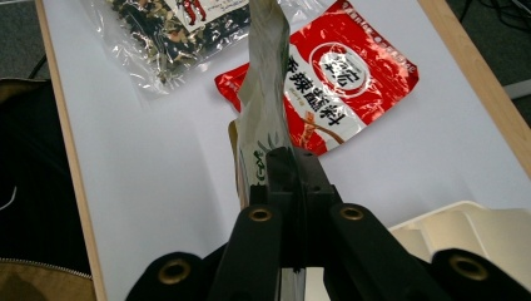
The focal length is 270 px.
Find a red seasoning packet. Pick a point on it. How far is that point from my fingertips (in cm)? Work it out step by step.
Where the fingertips would meet: at (286, 171), depth ~ 11.2 cm
Red seasoning packet: at (351, 75), depth ~ 34.3 cm
Forward = object depth - fingertip depth = 34.3 - 11.2 = 23.1 cm
Right of the fingertips ~ 10.1 cm
Down from the fingertips ~ -10.4 cm
Straight-line distance = sqrt(forward**2 + right**2 + down**2) = sqrt(23.1**2 + 10.1**2 + (-10.4)**2) = 27.3 cm
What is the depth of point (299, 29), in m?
0.363
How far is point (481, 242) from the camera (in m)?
0.261
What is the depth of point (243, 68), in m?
0.329
